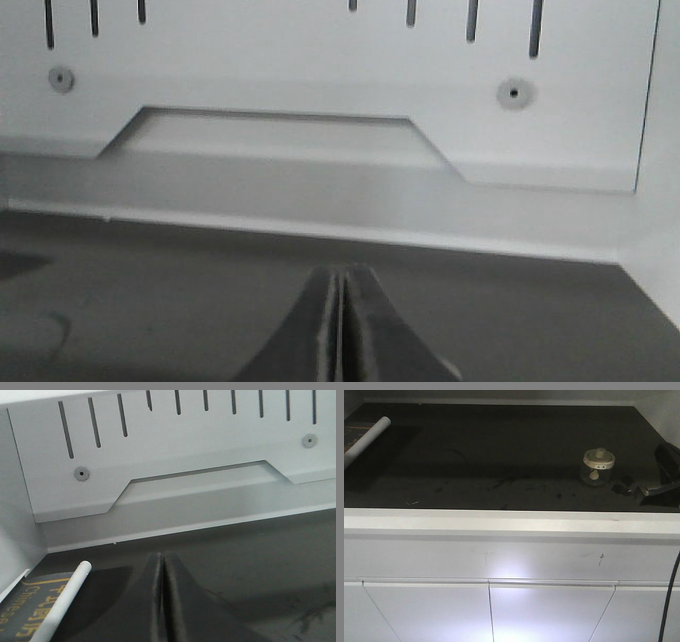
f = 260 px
1. Distance from camera to the dark sheet located at <27, 613>: does it exceed 30 centimeters? (Y/N)
Y
2. Could you work out the distance between the white tube located at <60, 602> and the dark sheet located at <27, 613>?
10.6 centimeters
3. Give the 3D distance separating the surface at <238, 401> and the surface at <273, 456>.
24.4 centimeters
4. how much deeper in the frame is the surface at <305, 511> than the white tube located at <60, 602>
47.5 centimeters
